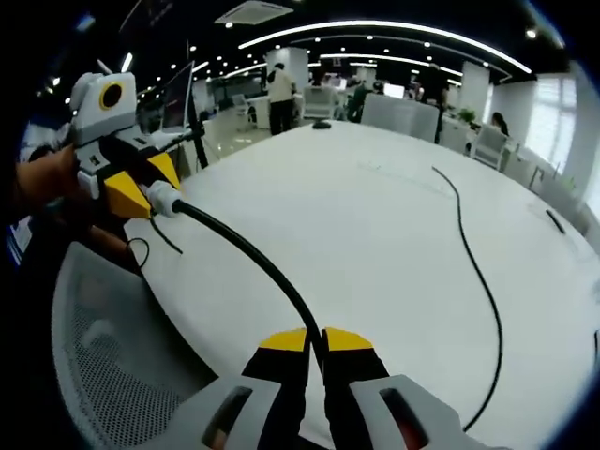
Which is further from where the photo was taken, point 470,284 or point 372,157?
point 372,157

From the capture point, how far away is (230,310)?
0.233m

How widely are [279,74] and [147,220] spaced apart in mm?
3260

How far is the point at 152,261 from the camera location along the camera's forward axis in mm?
295

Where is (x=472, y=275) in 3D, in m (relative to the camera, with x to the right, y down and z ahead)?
(0.276, 0.072, 0.246)

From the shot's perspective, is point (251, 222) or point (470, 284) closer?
point (470, 284)

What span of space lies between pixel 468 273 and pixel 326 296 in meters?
0.247

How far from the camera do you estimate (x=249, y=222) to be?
1.199 feet

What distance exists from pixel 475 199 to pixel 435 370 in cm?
50.9

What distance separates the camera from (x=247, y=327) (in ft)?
0.709

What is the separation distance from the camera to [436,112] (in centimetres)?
76.9

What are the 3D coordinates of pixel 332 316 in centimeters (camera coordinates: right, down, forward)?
(2.9, 10.2, 22.6)

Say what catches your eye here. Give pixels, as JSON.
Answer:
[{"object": "grey mesh chair", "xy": [103, 366]}]

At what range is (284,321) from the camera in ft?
0.733

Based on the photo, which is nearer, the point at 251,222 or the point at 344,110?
the point at 251,222

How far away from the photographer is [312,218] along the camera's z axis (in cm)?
36.7

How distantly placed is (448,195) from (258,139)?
3400 mm

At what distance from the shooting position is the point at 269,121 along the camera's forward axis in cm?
314.8
